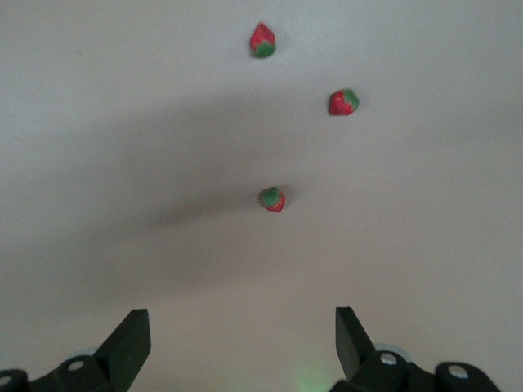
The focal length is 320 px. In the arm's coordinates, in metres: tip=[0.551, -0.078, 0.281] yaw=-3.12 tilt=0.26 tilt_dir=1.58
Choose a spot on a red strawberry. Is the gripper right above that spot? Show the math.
Red strawberry: pixel (273, 198)
Where the gripper would land: (254, 163)
Error right in the image ~ 0.026 m
Error up in the image ~ -0.044 m
Image right, in the arm's axes = (cos(yaw), sin(yaw)) = (cos(-3.12), sin(-3.12)) = (-1.000, -0.022)
Image up, in the arm's axes = (-sin(yaw), cos(yaw)) = (0.022, -1.000)
Move = error right * image right + error up * image up = 0.026 * (-1.000, -0.022) + (-0.044) * (0.022, -1.000) = (-0.027, 0.043) m
Target = tip + move = (0.551, -0.078) + (-0.027, 0.043) = (0.524, -0.035) m
Length of the move = sqrt((-0.027)**2 + 0.043**2) = 0.051 m
Lined up (within 0.02 m)? 0.051 >= 0.02, so no
